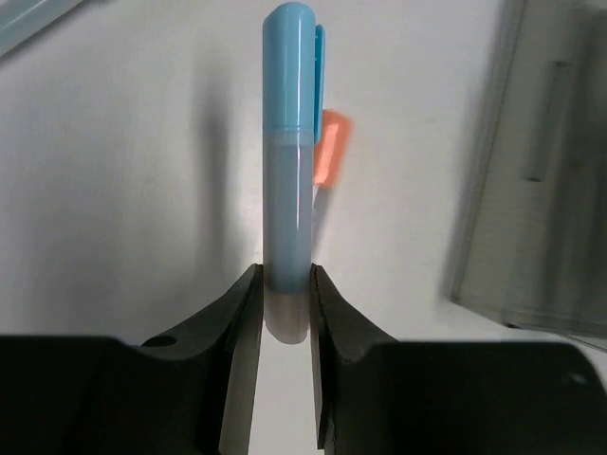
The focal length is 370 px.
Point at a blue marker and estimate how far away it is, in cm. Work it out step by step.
Pixel: (294, 40)
Edges: (264, 148), (313, 148)
Size in the image = 313 − 264 = 49 px
True size ≈ 1.7 cm
Depth = focal length × true size ÷ size in the image = 370 × 1.7 ÷ 49 = 12.8 cm
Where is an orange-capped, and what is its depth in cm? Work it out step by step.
Pixel: (329, 151)
Edges: (323, 186), (338, 113)
Size in the image = √((338 − 323)² + (186 − 113)²) = 75 px
True size ≈ 4.5 cm
Depth = focal length × true size ÷ size in the image = 370 × 4.5 ÷ 75 = 22.2 cm
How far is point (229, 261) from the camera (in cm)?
21.9
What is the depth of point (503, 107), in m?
0.27
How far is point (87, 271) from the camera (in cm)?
19.8
